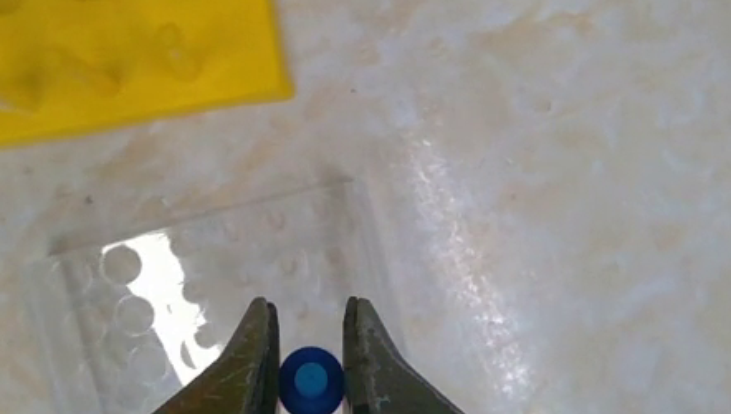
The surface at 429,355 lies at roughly 0.306 meters from the camera.
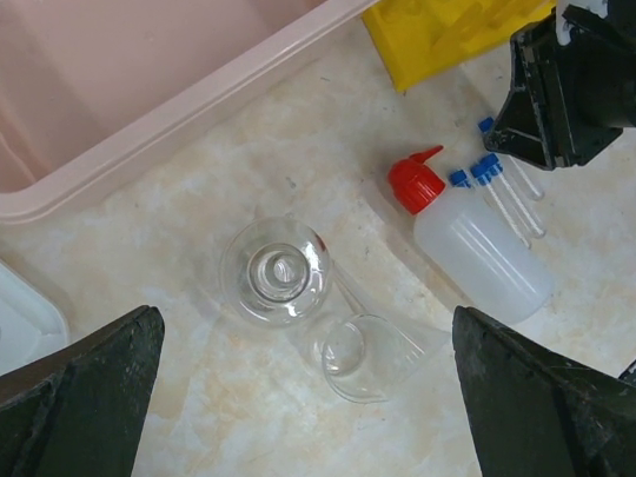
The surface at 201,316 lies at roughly 0.379 meters from the camera.
